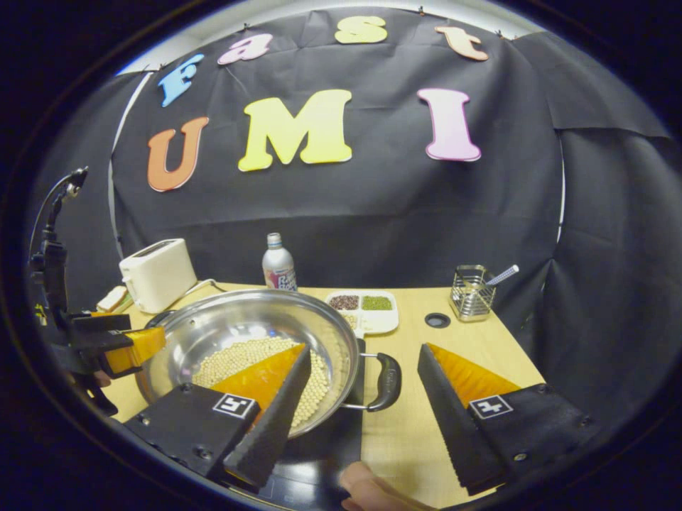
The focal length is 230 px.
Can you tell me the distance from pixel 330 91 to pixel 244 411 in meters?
0.804

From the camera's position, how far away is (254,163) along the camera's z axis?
24.51 inches

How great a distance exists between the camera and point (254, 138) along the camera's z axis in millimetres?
594

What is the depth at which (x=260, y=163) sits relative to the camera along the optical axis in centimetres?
62.3

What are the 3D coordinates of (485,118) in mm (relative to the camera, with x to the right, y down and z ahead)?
(418, -478, 458)

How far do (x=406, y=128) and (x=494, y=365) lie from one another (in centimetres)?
67.9

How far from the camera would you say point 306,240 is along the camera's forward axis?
26.96 inches

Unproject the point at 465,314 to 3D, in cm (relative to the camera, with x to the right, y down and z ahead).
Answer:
(23.8, 13.0, 37.8)

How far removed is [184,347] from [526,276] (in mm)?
942

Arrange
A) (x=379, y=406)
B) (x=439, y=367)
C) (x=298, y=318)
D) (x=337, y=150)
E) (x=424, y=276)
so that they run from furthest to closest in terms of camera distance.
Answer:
(x=424, y=276)
(x=337, y=150)
(x=298, y=318)
(x=379, y=406)
(x=439, y=367)

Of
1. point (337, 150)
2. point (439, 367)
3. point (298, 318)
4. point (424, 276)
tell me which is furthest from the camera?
point (424, 276)

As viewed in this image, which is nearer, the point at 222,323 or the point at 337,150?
the point at 222,323

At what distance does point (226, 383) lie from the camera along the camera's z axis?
0.085 metres

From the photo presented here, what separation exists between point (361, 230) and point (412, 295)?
0.853 ft

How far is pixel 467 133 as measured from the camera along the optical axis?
1.590ft

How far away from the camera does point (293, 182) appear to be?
2.089 feet

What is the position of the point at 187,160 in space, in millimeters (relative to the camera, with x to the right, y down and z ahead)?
(-565, -387, 611)

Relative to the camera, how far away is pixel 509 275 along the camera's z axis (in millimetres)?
314

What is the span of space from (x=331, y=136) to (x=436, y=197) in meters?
0.367

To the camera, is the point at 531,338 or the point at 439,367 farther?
the point at 531,338

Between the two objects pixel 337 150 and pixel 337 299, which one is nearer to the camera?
pixel 337 299

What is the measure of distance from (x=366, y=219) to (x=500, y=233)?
1.381ft

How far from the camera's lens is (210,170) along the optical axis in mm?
627
